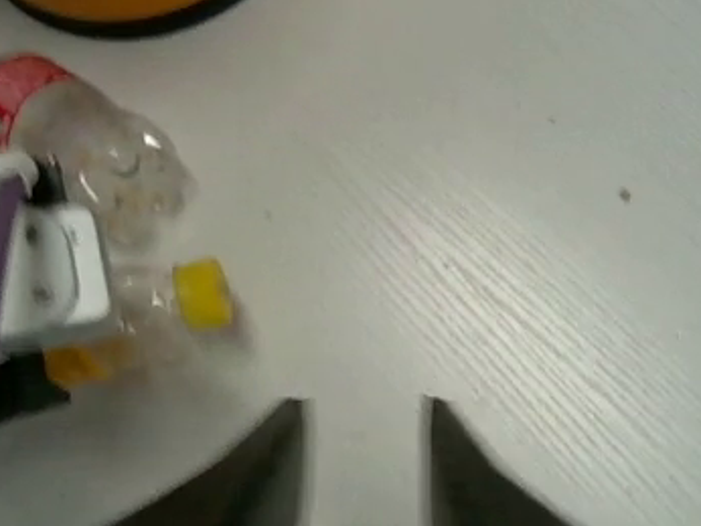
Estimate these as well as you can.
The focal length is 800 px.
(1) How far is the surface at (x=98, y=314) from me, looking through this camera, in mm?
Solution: 268
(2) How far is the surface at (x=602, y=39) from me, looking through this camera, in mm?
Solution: 424
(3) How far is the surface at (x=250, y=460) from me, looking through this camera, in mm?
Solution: 118
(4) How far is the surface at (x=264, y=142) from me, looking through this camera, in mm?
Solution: 446
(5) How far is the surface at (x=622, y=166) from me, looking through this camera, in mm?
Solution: 405
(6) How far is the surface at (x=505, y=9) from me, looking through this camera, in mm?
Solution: 439
